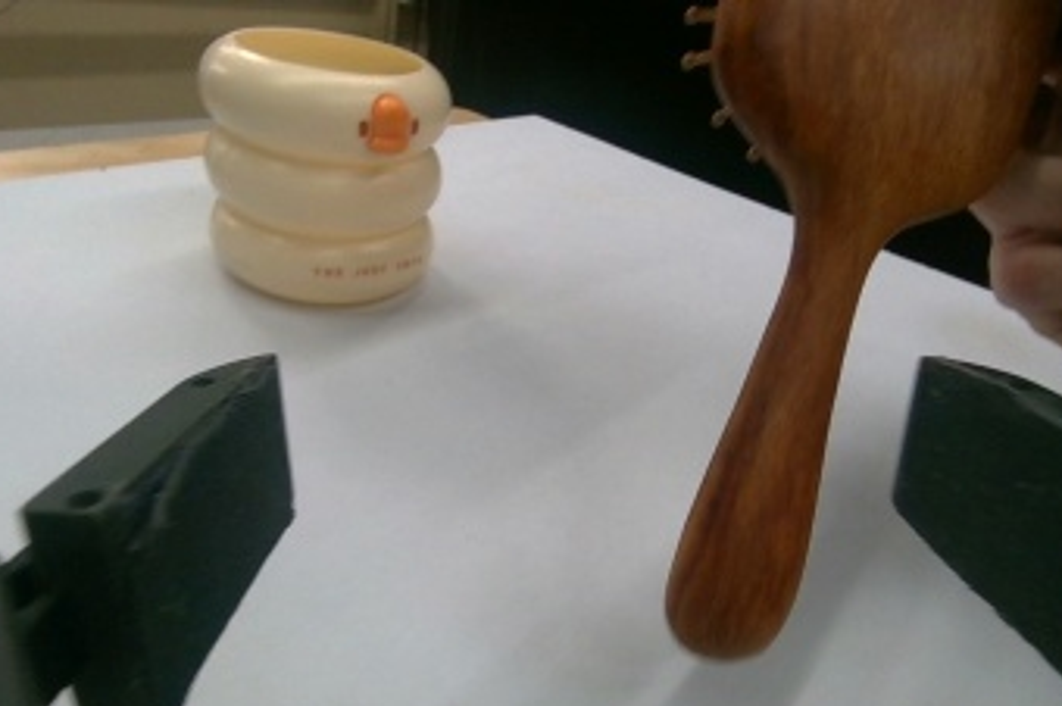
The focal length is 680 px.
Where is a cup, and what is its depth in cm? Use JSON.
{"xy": [323, 167], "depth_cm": 27.1}
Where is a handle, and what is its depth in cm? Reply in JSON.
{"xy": [782, 454], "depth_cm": 14.0}
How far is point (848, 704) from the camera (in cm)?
18.7
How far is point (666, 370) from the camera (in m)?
0.315
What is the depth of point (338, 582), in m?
0.191
